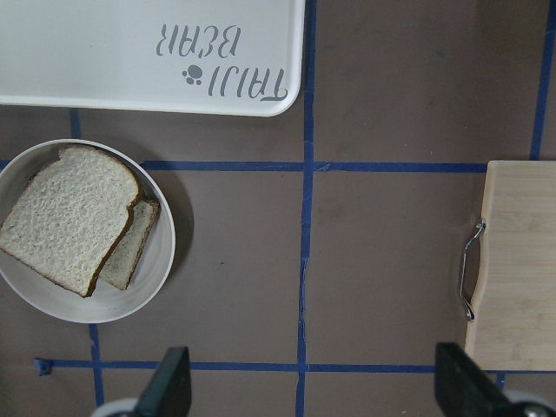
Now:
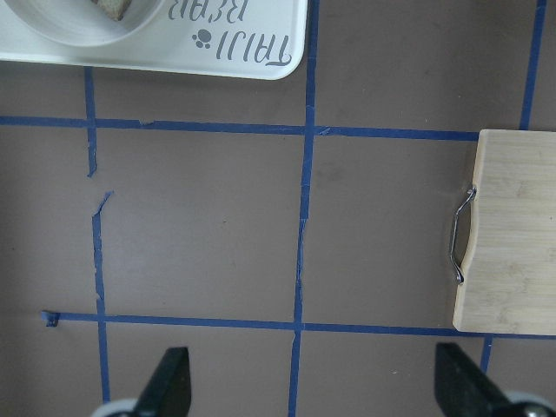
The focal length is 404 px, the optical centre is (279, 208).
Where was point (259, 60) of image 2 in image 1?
[253, 95]
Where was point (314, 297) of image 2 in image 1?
[318, 338]
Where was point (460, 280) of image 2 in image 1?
[471, 317]
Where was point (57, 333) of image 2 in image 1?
[51, 381]
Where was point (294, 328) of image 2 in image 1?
[297, 370]
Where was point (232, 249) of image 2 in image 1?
[231, 291]
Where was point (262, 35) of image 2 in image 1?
[256, 69]
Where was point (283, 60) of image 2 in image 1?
[279, 95]
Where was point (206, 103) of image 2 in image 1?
[199, 142]
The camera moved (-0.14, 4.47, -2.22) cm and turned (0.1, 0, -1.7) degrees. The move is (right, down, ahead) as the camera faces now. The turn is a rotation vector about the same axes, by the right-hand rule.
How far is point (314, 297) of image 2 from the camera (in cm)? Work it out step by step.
Match in image 1: (318, 338)
Lens distortion: small
With the camera's turn undone = (318, 338) rotated by (-0.1, 0, 1.7) degrees = (314, 340)
Parallax in y = 340 - 297 = 43 px
Pixels from centre = 340 - 208 = 132 px
Depth = (focal length · move down - pixels from centre · move ahead) / parallax = (404 · 4.47 - 132 · (-2.22)) / 43 = (1805.88 - (-293.04)) / 43 = 2098.92 / 43 = 48.8 cm
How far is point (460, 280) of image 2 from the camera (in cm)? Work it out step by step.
Match in image 1: (471, 317)
Lens distortion: small
With the camera's turn undone = (471, 317) rotated by (-0.1, 0, 1.7) degrees = (468, 323)
Parallax in y = 323 - 280 = 43 px
Pixels from centre = 323 - 208 = 115 px
Depth = (focal length · move down - pixels from centre · move ahead) / parallax = (404 · 4.47 - 115 · (-2.22)) / 43 = (1805.88 - (-255.3)) / 43 = 2061.18 / 43 = 47.9 cm
